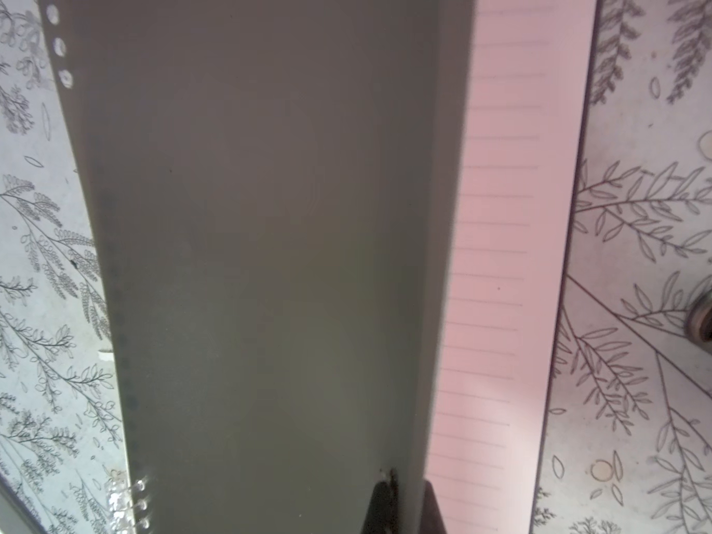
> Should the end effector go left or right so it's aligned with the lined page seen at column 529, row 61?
The lined page seen at column 529, row 61? right.
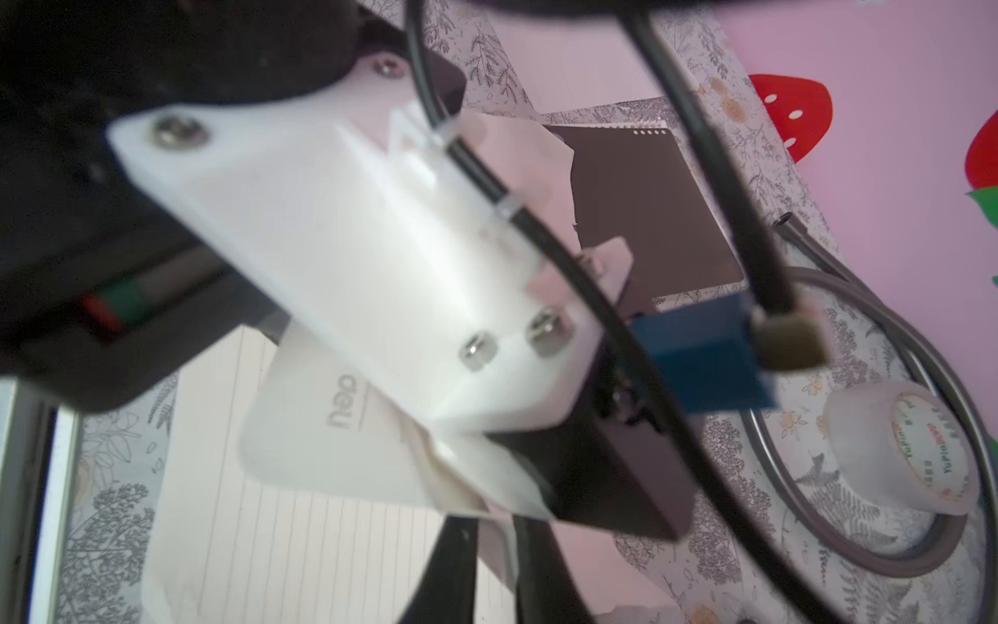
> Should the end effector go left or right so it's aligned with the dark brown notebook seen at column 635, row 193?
The dark brown notebook seen at column 635, row 193? right.
